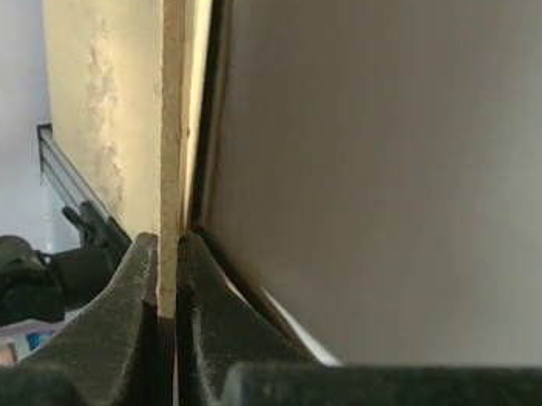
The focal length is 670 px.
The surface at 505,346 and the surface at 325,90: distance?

5.6 inches

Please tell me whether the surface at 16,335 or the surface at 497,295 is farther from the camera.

the surface at 16,335

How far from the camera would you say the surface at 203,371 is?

2.9 inches

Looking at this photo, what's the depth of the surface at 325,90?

13.4 inches

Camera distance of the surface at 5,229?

36.5 inches

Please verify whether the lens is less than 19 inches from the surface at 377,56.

yes

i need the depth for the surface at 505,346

10.9 inches

